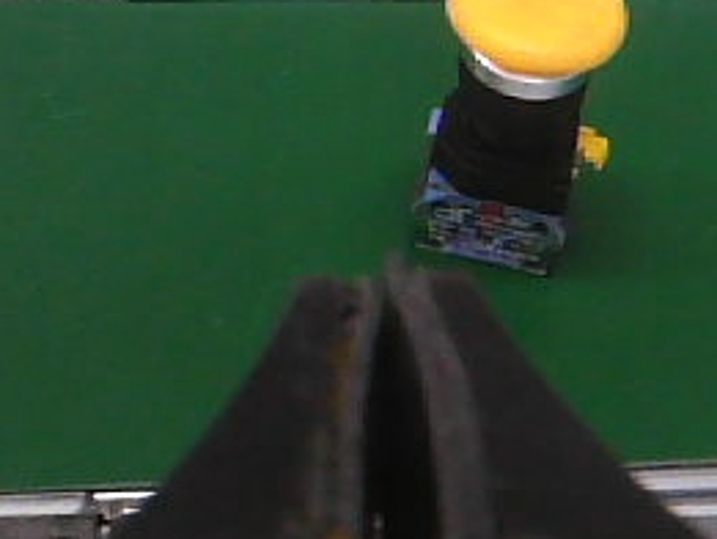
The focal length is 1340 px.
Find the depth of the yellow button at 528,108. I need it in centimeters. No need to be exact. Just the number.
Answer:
29
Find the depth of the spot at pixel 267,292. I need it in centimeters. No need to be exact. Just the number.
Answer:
32
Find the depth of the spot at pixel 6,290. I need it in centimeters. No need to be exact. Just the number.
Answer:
32
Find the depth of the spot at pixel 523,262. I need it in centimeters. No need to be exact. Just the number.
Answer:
32
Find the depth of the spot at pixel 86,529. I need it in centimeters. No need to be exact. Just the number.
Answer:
29
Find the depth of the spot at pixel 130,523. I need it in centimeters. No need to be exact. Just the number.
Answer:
8
